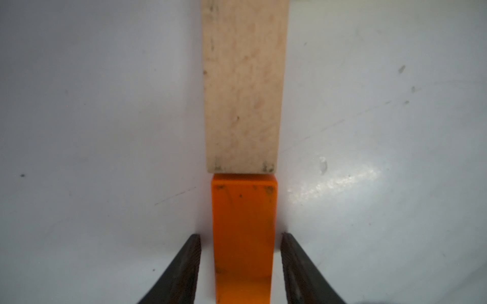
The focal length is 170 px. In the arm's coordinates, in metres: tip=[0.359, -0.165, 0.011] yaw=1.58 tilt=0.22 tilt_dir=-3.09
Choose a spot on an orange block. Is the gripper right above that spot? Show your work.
Orange block: at (243, 231)
Where the gripper would land: (241, 244)
Offset right in the picture ≈ 0.001 m
Offset up in the picture ≈ 0.020 m
Picture right, in the arm's axes = (cos(yaw), sin(yaw)) = (cos(1.58), sin(1.58)) = (-0.009, 1.000)
Picture up, in the arm's axes = (-sin(yaw), cos(yaw)) = (-1.000, -0.009)
Move = offset right × picture right + offset up × picture up = 0.001 × (-0.009, 1.000) + 0.020 × (-1.000, -0.009) = (-0.020, 0.001) m
New position = tip + move = (0.359, -0.165) + (-0.020, 0.001) = (0.339, -0.164) m
Distance to move = √((-0.020)² + 0.001²) = 0.02002 m
Lined up (within 0.02 m)? 0.02002 ≥ 0.02, so no
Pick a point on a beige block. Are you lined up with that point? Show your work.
Beige block: at (242, 87)
Where the gripper would land: (241, 244)
Offset right in the picture ≈ 0.002 m
Offset up in the picture ≈ 0.077 m
Picture right, in the arm's axes = (cos(yaw), sin(yaw)) = (cos(1.58), sin(1.58)) = (-0.009, 1.000)
Picture up, in the arm's axes = (-sin(yaw), cos(yaw)) = (-1.000, -0.009)
Move = offset right × picture right + offset up × picture up = 0.002 × (-0.009, 1.000) + 0.077 × (-1.000, -0.009) = (-0.077, 0.001) m
New position = tip + move = (0.359, -0.165) + (-0.077, 0.001) = (0.282, -0.164) m
Distance to move = √((-0.077)² + 0.001²) = 0.077 m
Lined up (within 0.02 m)? 0.077 ≥ 0.02, so no
